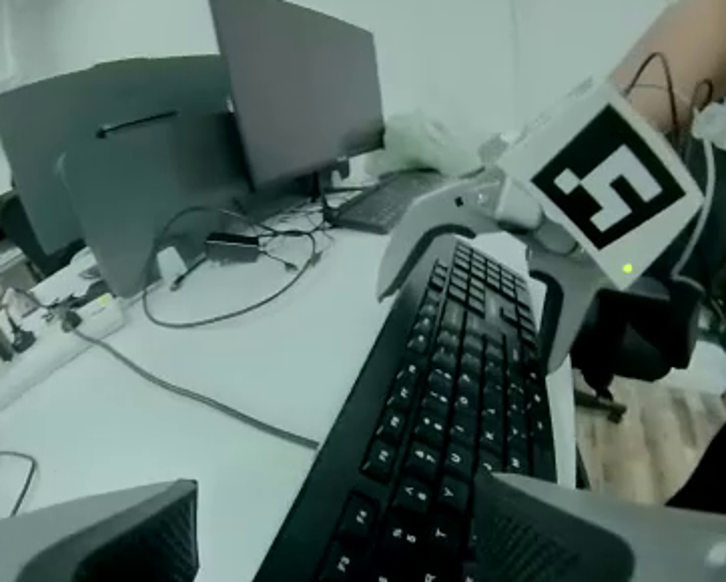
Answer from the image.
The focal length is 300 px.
Prompt: Guess how far the surface at x=119, y=500 is from the lens.
Options: 6 cm | 4 cm | 2 cm | 1 cm
Response: 6 cm

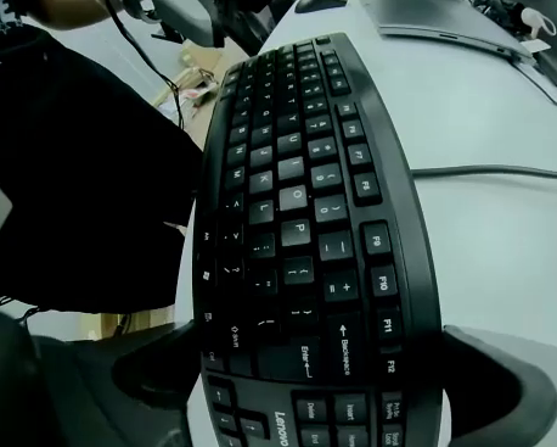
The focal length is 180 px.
Prompt: Guess how far the surface at x=376, y=249 is from the lens.
Options: 9 cm | 14 cm | 6 cm | 4 cm
Response: 9 cm

